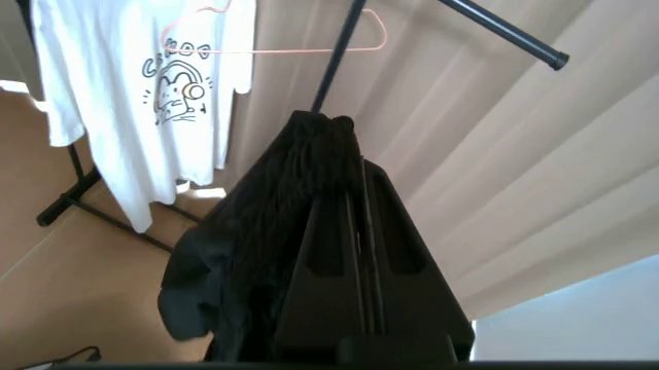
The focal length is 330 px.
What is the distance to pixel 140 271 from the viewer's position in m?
1.25

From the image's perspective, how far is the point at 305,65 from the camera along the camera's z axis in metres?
0.92

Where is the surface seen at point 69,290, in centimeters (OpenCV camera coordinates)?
(-88.3, 35.6, 113.8)

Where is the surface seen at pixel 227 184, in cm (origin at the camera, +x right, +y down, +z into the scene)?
(-41.7, -0.8, 139.7)

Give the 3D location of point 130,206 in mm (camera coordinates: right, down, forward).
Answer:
(-539, 54, 914)

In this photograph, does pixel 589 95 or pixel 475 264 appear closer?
pixel 589 95

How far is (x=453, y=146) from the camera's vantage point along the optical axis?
0.88 meters

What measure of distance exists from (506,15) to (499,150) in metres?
0.33

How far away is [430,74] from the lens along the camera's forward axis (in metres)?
0.77

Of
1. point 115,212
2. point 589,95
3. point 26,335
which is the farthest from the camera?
point 115,212

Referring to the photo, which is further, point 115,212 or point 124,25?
point 115,212

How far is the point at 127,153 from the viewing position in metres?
0.78

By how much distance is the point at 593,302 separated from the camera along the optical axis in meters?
1.00

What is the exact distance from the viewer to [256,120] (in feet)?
3.48

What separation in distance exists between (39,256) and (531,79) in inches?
62.19

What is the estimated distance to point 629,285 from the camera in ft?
3.05

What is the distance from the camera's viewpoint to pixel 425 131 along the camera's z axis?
90.3 cm

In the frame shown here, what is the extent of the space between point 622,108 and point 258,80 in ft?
2.79

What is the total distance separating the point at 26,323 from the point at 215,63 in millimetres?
1022

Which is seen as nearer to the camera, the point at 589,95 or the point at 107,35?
the point at 107,35

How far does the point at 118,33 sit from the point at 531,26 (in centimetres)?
77.5

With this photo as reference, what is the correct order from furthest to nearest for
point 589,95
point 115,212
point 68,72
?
point 115,212, point 589,95, point 68,72

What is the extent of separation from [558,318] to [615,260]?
265 millimetres
